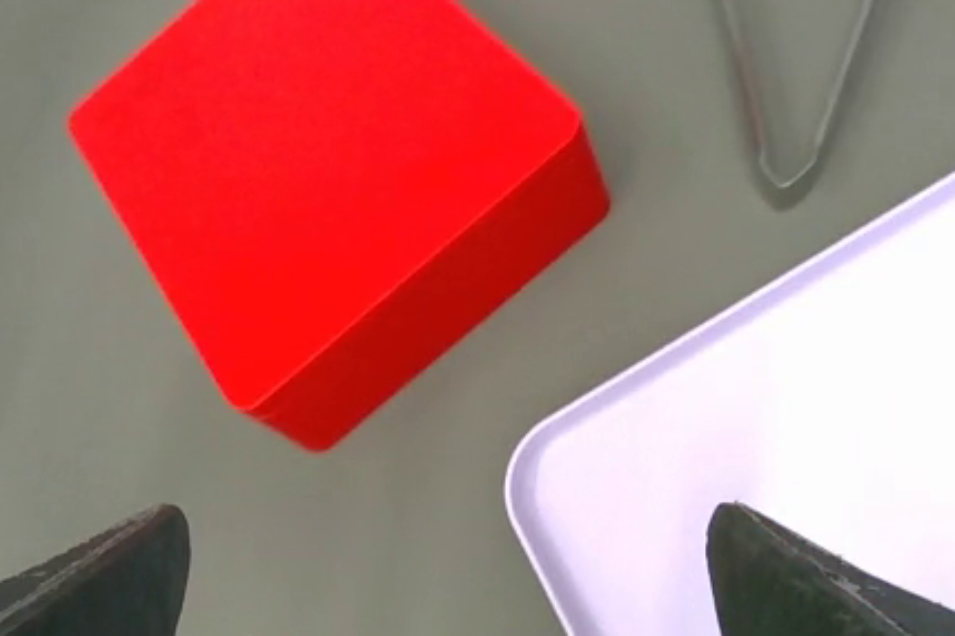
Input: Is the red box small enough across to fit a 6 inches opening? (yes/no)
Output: No
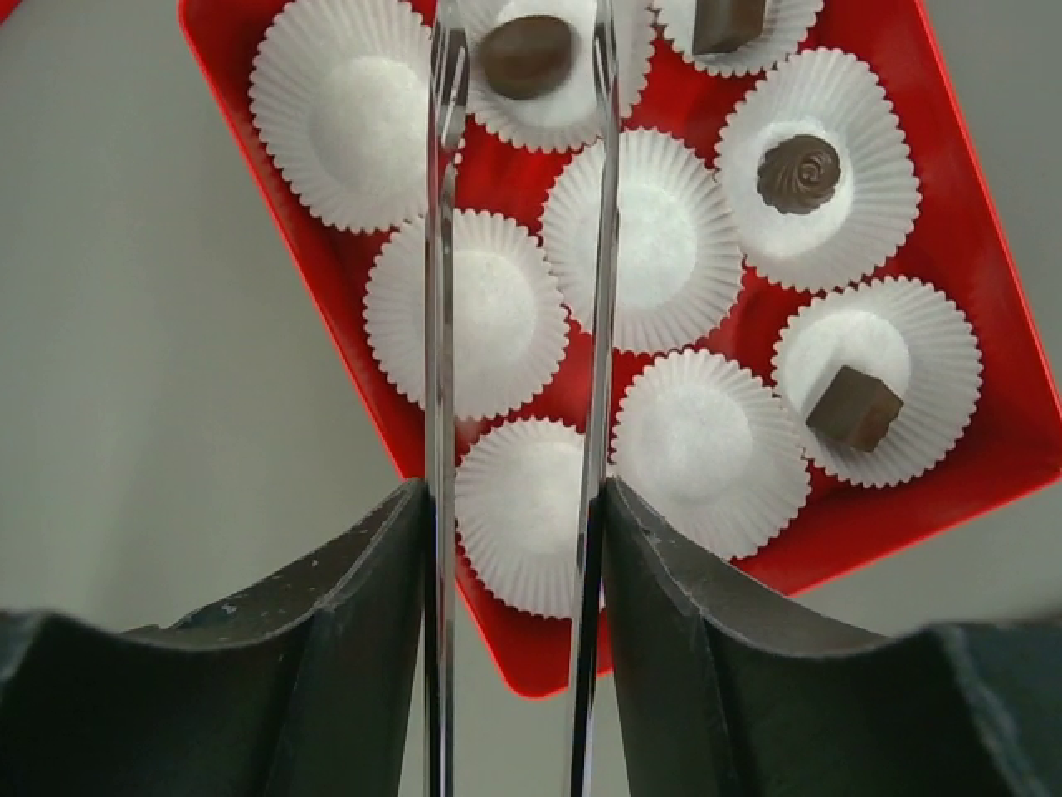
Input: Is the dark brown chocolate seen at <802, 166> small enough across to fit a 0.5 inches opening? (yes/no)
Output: No
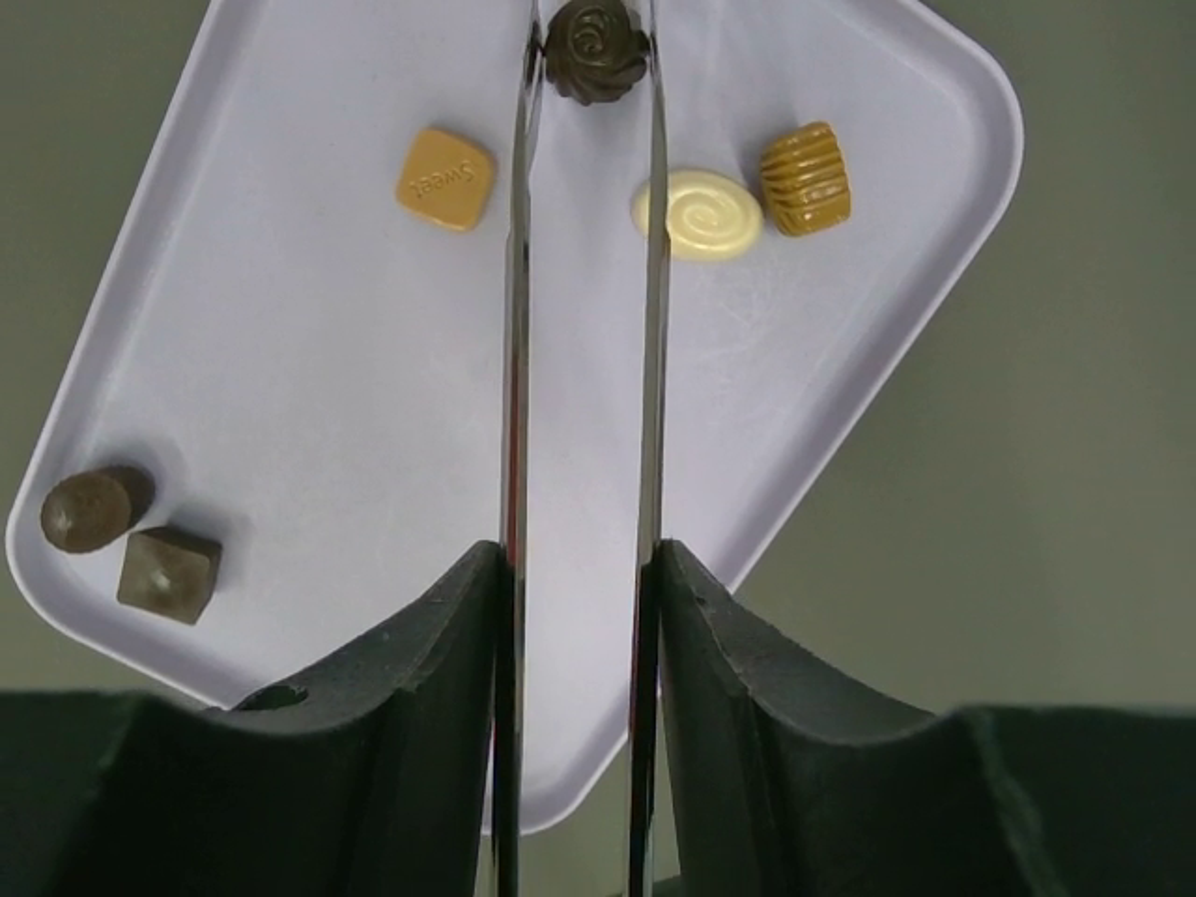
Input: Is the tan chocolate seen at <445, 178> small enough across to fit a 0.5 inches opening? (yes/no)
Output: No
